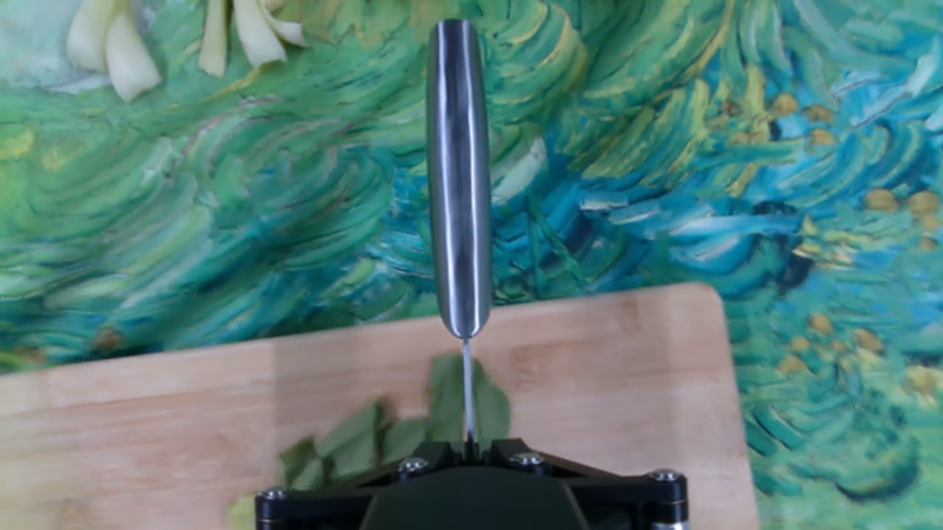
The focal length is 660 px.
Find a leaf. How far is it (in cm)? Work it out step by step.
Location: (299, 454)
Endpoints: (280, 475), (312, 439)
Size in the image = √((312 − 280)² + (475 − 439)²) = 48 px
Physical size ≈ 2.0 cm
Depth = focal length × physical size ÷ size in the image = 660 × 2.0 ÷ 48 = 27.5 cm
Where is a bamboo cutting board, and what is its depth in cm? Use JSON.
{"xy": [145, 436], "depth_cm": 28.6}
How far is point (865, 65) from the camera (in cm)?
33.5
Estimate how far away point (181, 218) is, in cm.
31.2
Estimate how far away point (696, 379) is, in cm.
30.6
